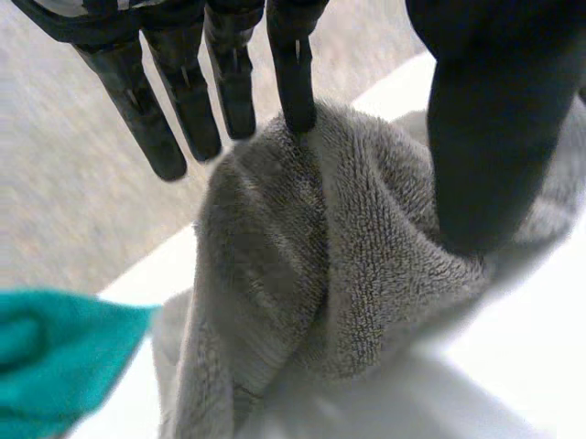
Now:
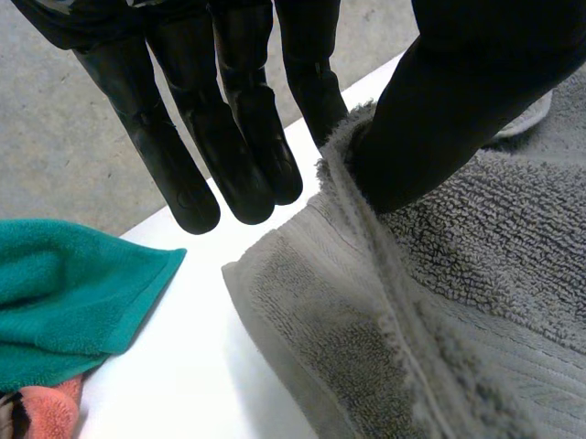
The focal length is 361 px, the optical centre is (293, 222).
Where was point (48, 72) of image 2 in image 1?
[34, 142]
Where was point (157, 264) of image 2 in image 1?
[132, 320]
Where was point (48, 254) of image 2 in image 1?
[27, 322]
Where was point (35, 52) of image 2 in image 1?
[22, 125]
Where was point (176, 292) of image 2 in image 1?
[147, 347]
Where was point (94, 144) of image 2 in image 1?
[80, 203]
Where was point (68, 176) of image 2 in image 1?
[57, 234]
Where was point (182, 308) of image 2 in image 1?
[150, 363]
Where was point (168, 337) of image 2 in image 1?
[134, 393]
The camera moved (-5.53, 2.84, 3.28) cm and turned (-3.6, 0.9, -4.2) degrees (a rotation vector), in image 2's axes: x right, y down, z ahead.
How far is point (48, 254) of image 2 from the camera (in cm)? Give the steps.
Match in image 1: (27, 322)
Lens distortion: small
Without the rotation = (27, 322) rotated by (3.6, -0.9, 4.2) degrees = (16, 279)
Shift in x = 16 - 48 = -32 px
Pixels from centre = 16 - 293 = -277 px
Depth = (focal length * move right - pixels from centre * move ahead) / shift = (361 * (-5.53) - (-277) * 3.28) / (-32) = (-1996.33 - (-908.56)) / (-32) = -1087.77 / (-32) = 34.0 cm
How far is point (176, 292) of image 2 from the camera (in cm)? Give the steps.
Match in image 1: (147, 347)
Lens distortion: small
Without the rotation = (147, 347) rotated by (3.6, -0.9, 4.2) degrees = (135, 312)
Shift in x = 135 - 176 = -41 px
Pixels from centre = 135 - 293 = -158 px
Depth = (focal length * move right - pixels from centre * move ahead) / shift = (361 * (-5.53) - (-158) * 3.28) / (-41) = (-1996.33 - (-518.24)) / (-41) = -1478.09 / (-41) = 36.1 cm
